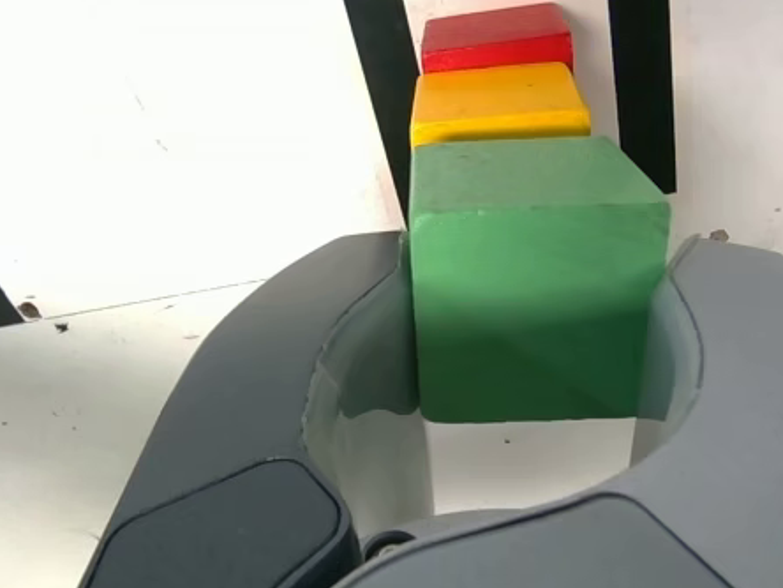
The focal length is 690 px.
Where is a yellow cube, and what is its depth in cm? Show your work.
Position in the image: (499, 101)
Opposite edges: (412, 109), (581, 97)
Size in the image = sqrt((581 - 412)**2 + (109 - 97)**2) = 169 px
Actual size ~ 3.9 cm
Depth = focal length * actual size / size in the image = 690 * 3.9 / 169 = 15.9 cm
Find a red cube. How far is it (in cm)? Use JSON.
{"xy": [496, 36], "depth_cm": 18.7}
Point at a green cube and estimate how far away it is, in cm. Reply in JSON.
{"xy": [536, 276], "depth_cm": 10.1}
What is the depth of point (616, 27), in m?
0.214
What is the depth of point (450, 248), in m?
0.100
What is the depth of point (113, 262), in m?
0.269
